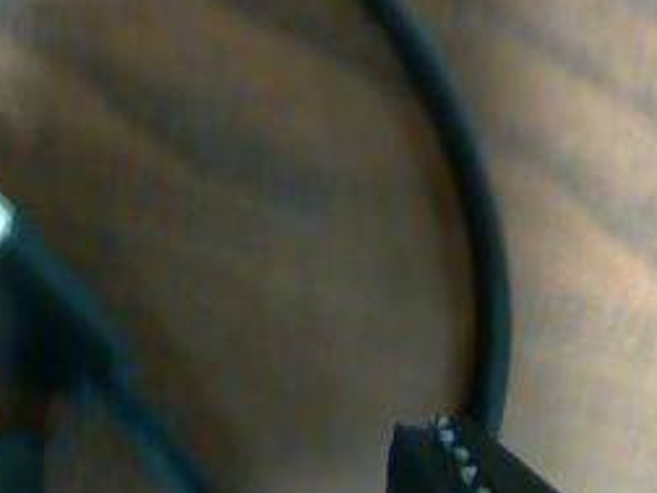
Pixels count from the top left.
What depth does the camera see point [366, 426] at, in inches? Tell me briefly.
4.5 in, roughly.

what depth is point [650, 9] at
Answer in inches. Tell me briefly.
4.9 in, roughly.

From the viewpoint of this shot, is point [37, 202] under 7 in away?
Yes.

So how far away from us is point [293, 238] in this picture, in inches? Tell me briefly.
Close to 4.3 in.

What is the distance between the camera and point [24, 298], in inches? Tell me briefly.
Close to 3.8 in.

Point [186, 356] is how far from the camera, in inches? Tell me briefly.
Around 4.1 in.

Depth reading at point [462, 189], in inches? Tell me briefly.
Around 4.6 in.

